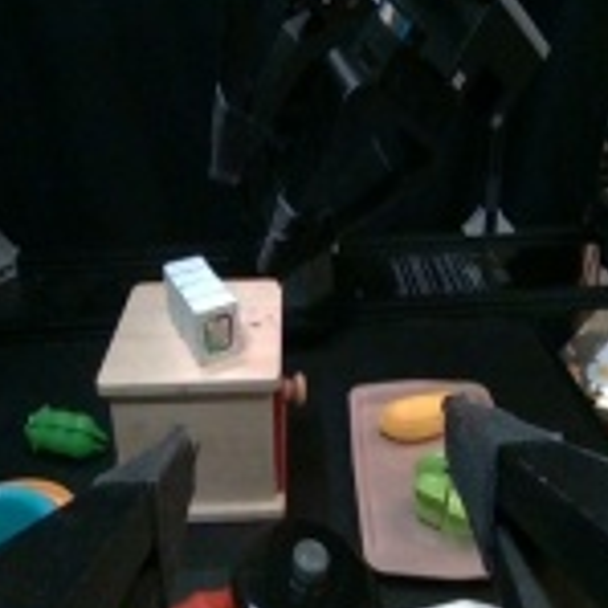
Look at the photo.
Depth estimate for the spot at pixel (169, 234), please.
95.1 centimeters
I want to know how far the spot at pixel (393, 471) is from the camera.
56.7 centimeters
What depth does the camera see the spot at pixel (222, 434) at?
51.2 centimeters
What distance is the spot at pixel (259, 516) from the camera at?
53.3 centimeters
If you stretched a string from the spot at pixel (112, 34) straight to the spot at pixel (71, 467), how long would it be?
47.1 centimeters
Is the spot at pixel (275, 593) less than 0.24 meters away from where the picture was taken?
no
